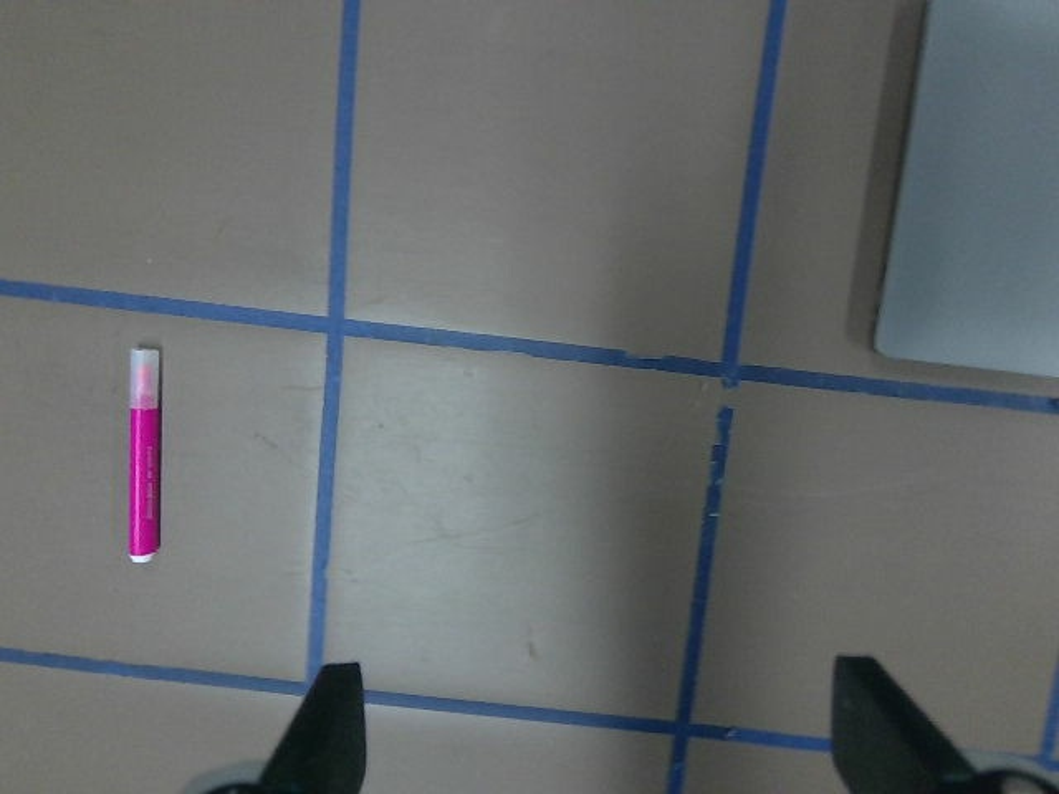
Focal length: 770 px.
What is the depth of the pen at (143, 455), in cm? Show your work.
Real size ~ 13.3 cm
Endpoints: (143, 349), (143, 561)
Size in the image = 561 - 349 = 212 px
Distance from the camera = focal length * real size / size in the image = 770 * 13.3 / 212 = 48.3 cm
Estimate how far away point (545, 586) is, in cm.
49.2
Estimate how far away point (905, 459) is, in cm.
47.7
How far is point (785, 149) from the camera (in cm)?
44.8
